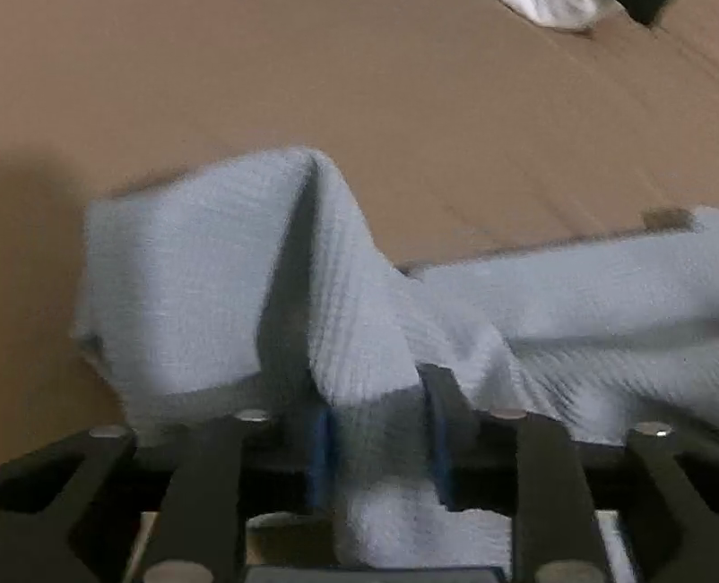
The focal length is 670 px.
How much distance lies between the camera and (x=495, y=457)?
0.325ft

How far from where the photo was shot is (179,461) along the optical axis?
95 millimetres

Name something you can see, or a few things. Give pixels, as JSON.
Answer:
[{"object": "brown table", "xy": [93, 35]}, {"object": "light-blue garment", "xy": [631, 321]}]

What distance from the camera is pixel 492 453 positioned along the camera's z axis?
0.100m

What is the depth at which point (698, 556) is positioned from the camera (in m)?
0.064

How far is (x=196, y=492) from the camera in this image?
8.3cm

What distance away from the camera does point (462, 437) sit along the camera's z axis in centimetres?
10.6

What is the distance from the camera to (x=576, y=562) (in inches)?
2.62

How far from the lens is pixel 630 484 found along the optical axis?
0.299 feet
